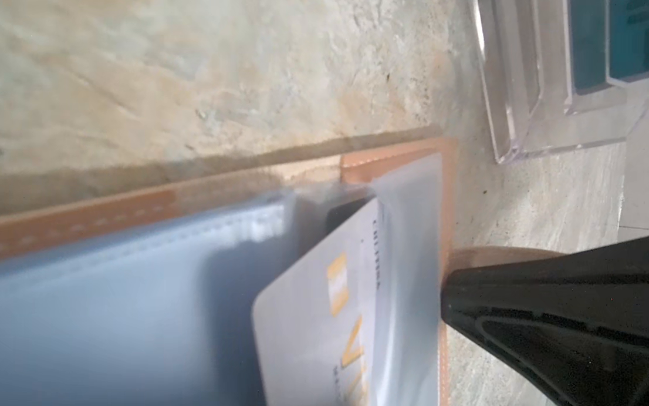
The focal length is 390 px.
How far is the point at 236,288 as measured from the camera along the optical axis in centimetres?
7.7

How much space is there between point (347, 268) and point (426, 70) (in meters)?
0.065

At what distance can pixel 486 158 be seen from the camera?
16.2 cm

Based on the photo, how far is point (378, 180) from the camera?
10.8 cm

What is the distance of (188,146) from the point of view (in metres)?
0.070

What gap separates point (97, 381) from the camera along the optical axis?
0.061m

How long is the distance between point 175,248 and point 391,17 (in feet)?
0.262

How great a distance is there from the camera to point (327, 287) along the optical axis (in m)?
0.089

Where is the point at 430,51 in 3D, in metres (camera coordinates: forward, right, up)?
(0.123, 0.033, 0.044)

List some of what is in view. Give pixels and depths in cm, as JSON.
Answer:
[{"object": "pale credit card", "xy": [318, 335], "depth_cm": 8.7}]

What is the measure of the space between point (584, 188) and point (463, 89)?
0.226 meters

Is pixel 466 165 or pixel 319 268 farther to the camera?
pixel 466 165

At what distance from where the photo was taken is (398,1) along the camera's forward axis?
0.109m

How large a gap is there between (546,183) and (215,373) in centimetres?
21.9

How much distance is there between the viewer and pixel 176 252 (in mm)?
68

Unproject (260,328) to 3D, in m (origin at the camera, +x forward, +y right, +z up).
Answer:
(0.074, -0.012, -0.022)

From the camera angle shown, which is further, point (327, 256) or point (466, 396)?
point (466, 396)

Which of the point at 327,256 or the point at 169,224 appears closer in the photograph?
the point at 169,224
